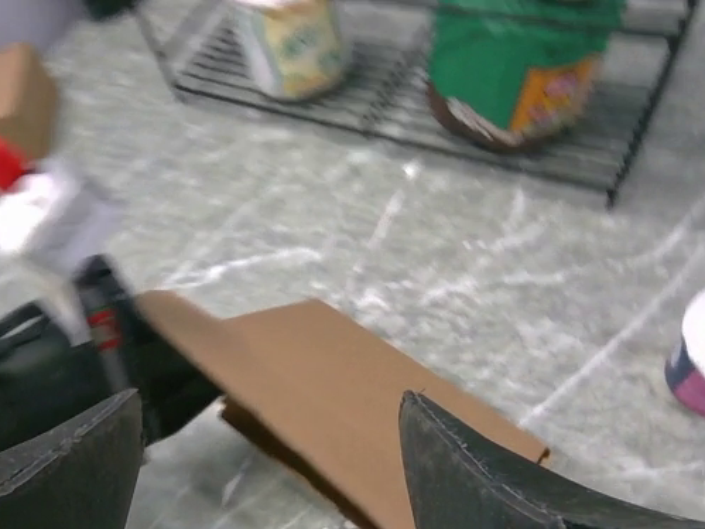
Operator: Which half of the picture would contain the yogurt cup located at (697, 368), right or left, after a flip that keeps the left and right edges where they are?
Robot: right
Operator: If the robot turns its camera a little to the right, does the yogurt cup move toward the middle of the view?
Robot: yes
